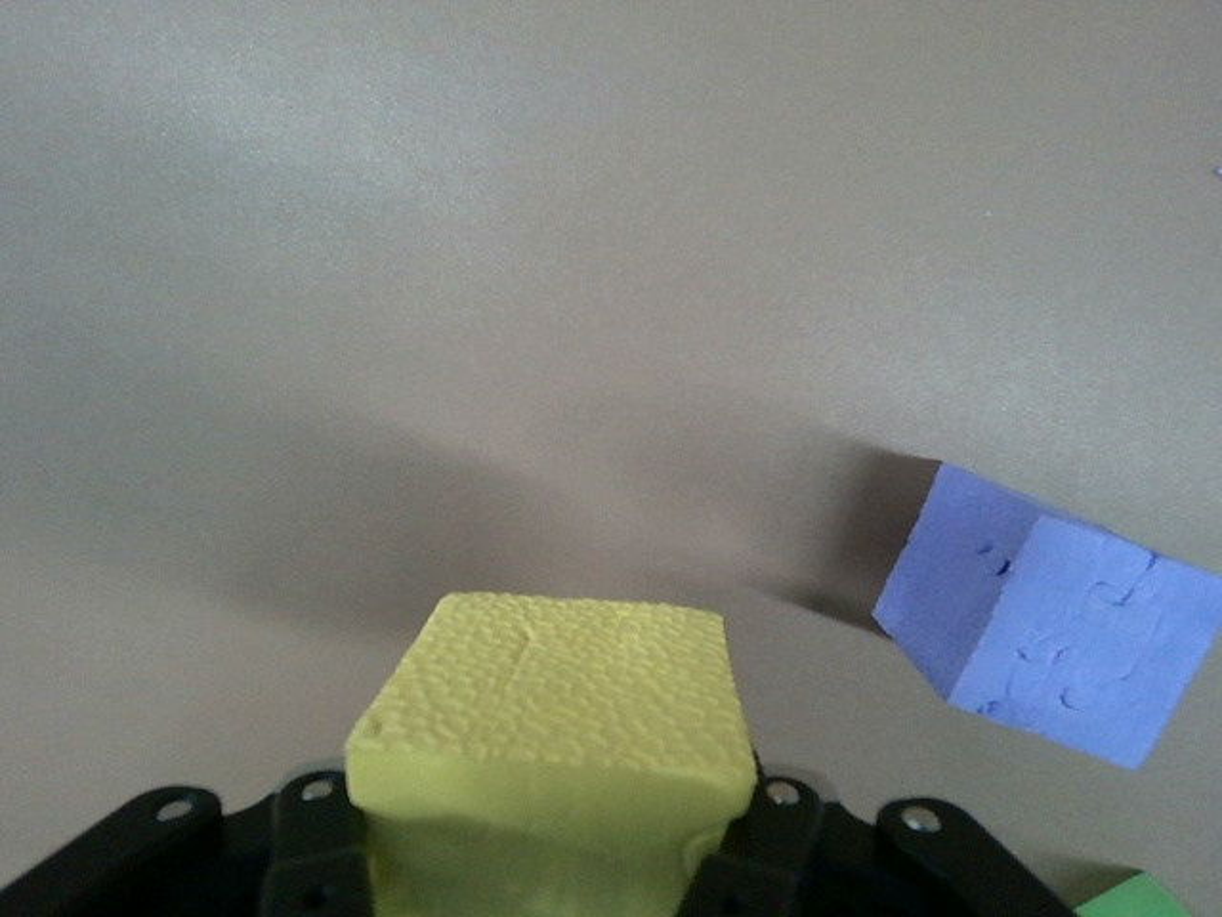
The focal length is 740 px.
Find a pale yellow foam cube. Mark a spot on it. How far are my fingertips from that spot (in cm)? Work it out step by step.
Where the fingertips would meet: at (570, 746), depth ≈ 16.4 cm
Pale yellow foam cube: at (548, 759), depth ≈ 10.6 cm
Ahead = object depth − fingertip depth = 10.6 − 16.4 = -5.8 cm
Right of the fingertips ≈ 0.1 cm
Down from the fingertips ≈ -2.0 cm
Straight-line distance = √(ahead² + right² + down²) = √((-5.8)² + 0.1² + (-2.0)²) = 6.1 cm
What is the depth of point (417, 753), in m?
0.11
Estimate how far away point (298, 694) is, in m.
0.27
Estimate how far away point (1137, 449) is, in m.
0.25
